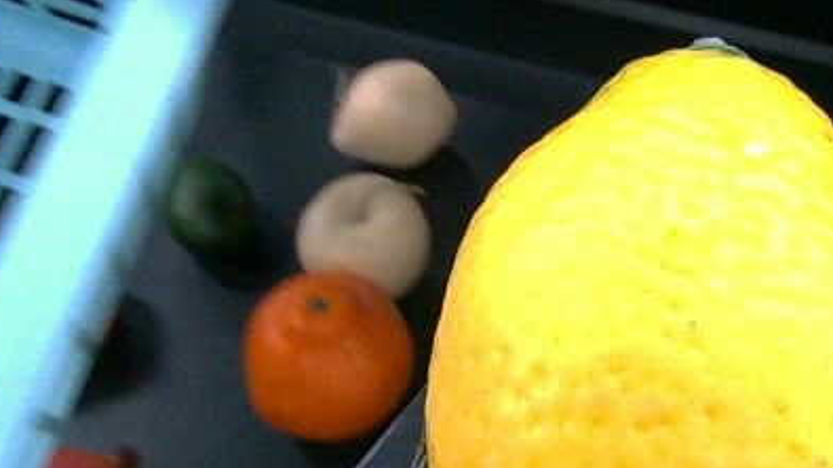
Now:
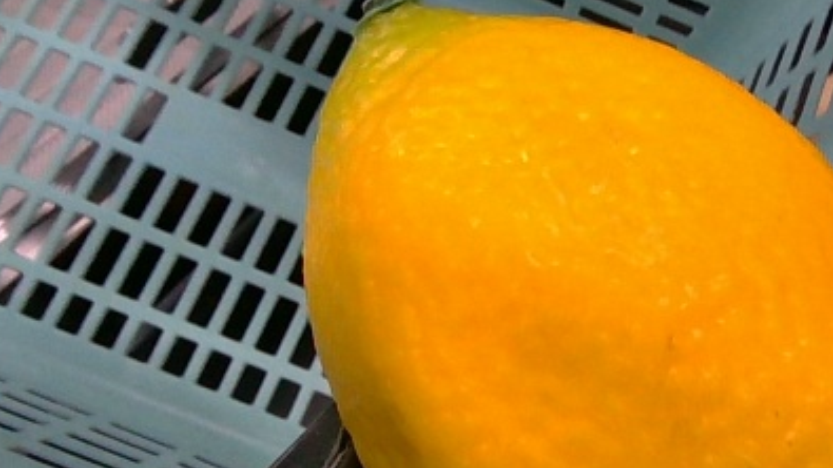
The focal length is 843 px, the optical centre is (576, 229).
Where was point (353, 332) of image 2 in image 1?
moved
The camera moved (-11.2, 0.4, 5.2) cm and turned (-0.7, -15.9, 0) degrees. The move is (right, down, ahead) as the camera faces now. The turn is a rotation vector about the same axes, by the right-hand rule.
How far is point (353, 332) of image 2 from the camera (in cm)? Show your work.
In image 1: it moved, so can't triangulate
Estimated depth ≈ 7.5 cm
